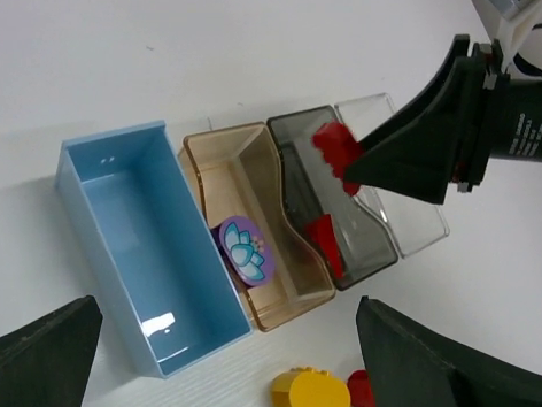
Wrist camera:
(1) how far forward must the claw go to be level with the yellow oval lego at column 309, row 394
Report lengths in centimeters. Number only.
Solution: 6.9
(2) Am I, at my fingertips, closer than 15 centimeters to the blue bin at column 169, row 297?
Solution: no
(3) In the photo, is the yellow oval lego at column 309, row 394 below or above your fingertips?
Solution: below
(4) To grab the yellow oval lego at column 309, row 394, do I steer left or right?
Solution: right
